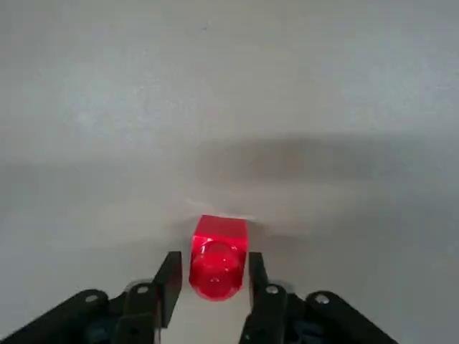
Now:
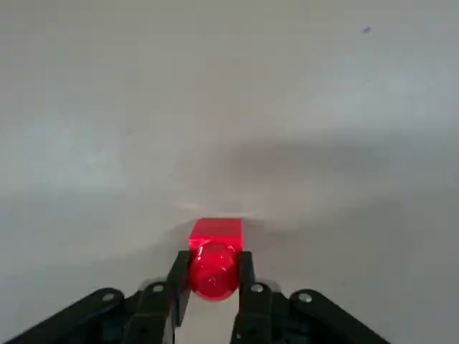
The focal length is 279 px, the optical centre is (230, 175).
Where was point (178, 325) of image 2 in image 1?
on the gripper
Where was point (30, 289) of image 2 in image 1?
[199, 126]
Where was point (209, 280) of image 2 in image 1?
moved
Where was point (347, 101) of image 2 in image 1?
out of view
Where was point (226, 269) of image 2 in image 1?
moved
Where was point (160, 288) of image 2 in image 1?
on the gripper
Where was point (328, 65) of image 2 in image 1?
out of view
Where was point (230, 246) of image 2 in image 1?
moved
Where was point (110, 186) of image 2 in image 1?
[307, 15]
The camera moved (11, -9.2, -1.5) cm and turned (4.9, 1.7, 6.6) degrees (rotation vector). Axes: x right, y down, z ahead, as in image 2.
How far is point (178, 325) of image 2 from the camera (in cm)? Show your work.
Match in image 1: it moves with the camera, so can't triangulate
Estimated depth ≈ 12.0 cm
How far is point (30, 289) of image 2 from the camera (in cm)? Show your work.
Match in image 1: (199, 126)
Lens distortion: small
Corrected for the turn = (199, 126) rotated by (-4.9, -1.7, -6.6) degrees = (187, 154)
Parallax in x = 187 - 30 = 157 px
Pixels from centre = 187 - 230 = -43 px
Depth = (focal length · move right - pixels from centre · move ahead) / parallax = (279 · 11 - (-43) · (-1.5)) / 157 = (3069 - 64.5) / 157 = 3004.5 / 157 = 19.1 cm
